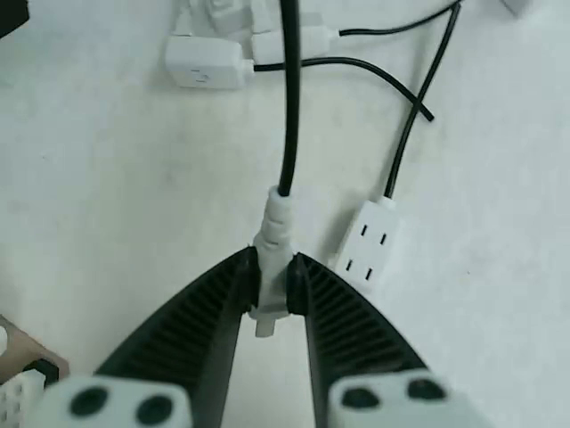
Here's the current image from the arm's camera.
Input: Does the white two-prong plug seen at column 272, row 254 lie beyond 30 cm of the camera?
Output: no
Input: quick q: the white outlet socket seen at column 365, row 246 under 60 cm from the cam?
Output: yes
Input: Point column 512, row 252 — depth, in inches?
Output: Close to 9.8 in.
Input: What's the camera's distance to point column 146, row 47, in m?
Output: Depth: 0.288 m.
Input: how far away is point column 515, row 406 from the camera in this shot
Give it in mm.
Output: The camera is 233 mm from point column 515, row 406.
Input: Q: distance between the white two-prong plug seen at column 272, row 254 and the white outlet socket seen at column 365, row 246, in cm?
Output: About 12.3 cm apart.
